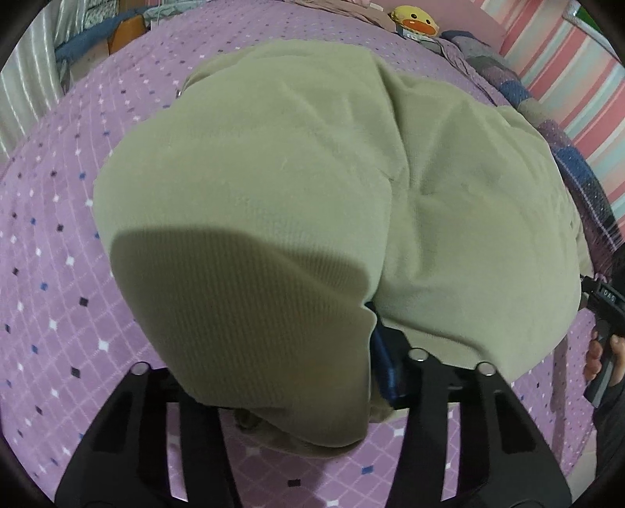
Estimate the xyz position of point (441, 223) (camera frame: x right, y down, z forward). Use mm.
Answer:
(70, -14, 117)

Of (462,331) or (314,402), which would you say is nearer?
(314,402)

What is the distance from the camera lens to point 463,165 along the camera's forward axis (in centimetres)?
12.7

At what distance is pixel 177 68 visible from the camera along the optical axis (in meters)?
0.238

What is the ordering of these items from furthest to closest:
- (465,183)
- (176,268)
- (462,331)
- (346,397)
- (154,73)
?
(154,73), (465,183), (462,331), (346,397), (176,268)

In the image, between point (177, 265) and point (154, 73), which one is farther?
point (154, 73)

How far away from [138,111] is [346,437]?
32.5 centimetres

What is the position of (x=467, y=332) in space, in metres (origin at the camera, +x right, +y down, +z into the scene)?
(0.081, 0.043, 0.101)

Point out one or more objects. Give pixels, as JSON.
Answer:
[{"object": "purple patterned bed sheet", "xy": [51, 281]}, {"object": "yellow duck plush", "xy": [416, 22]}, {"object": "large olive-green garment", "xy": [313, 176]}]

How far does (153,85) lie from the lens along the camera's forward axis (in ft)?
0.686

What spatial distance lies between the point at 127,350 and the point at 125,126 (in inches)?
8.53

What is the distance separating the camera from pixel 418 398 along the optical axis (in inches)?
2.32

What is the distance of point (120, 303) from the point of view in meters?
0.115

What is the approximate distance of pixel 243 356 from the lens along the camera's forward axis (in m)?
0.054

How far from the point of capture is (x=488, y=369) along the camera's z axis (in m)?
0.065

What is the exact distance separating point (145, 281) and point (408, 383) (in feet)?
0.286

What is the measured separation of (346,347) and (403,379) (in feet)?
0.084

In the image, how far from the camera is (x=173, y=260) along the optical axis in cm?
5.0
